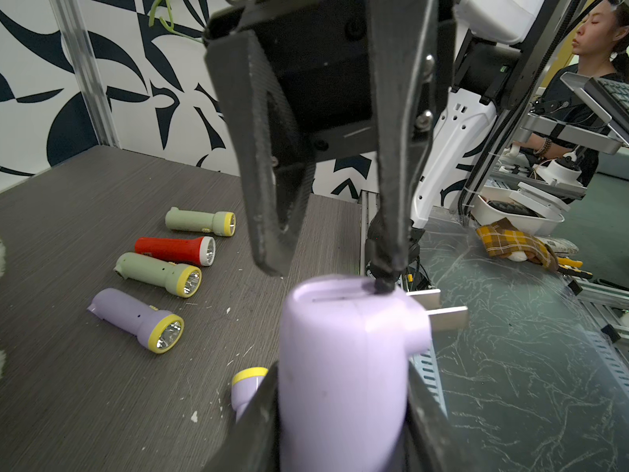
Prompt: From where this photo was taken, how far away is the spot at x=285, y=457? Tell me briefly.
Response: The distance from the camera to the spot at x=285, y=457 is 0.073 metres.

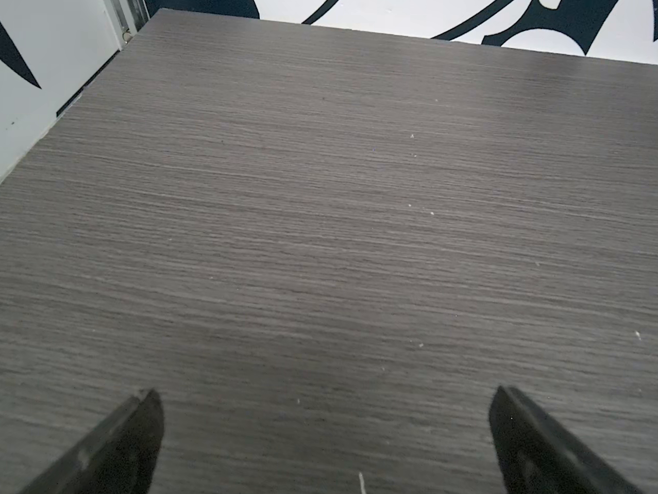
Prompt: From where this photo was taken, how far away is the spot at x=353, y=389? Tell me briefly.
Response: The distance from the camera to the spot at x=353, y=389 is 0.164 metres.

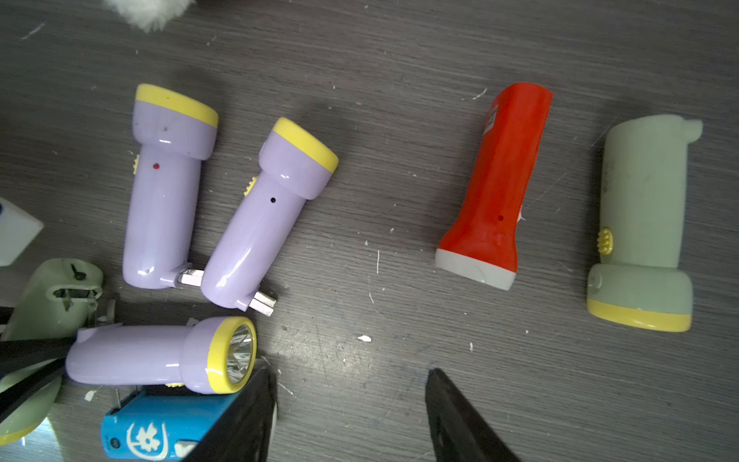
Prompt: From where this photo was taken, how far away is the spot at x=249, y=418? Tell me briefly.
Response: The distance from the camera to the spot at x=249, y=418 is 0.073 metres.

